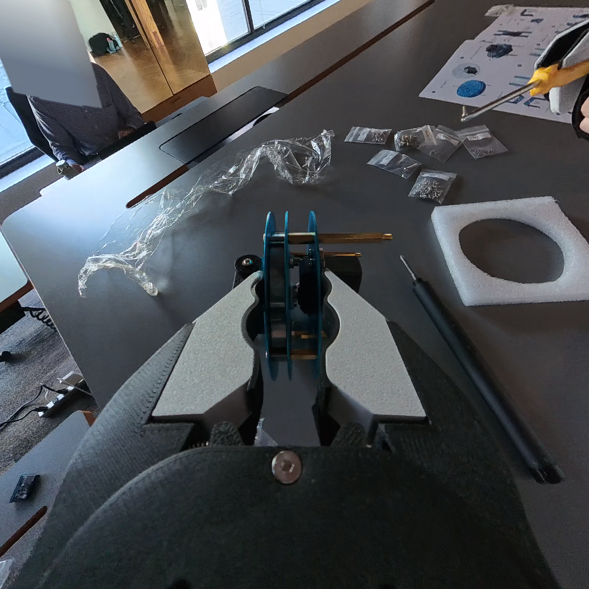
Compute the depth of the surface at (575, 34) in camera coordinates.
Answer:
about 183 millimetres
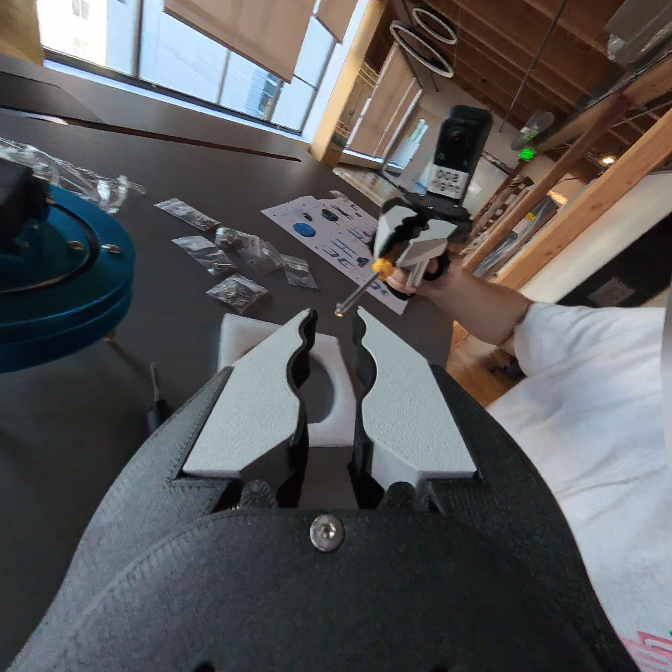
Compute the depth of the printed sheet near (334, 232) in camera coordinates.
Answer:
about 536 millimetres
